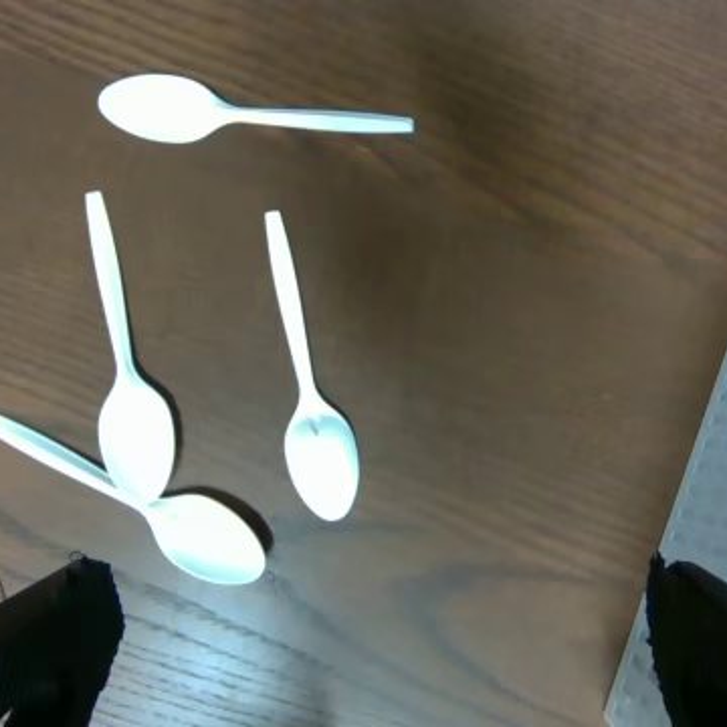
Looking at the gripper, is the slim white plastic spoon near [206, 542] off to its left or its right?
left
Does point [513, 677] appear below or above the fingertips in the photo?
below
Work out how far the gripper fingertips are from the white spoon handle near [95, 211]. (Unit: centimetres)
around 32.1 centimeters
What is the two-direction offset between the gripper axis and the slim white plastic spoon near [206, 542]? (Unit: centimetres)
left: 8.8 centimeters, then down: 15.9 centimeters
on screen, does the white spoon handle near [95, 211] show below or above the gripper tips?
above
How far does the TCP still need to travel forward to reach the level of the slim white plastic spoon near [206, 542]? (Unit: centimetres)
around 19.1 centimeters
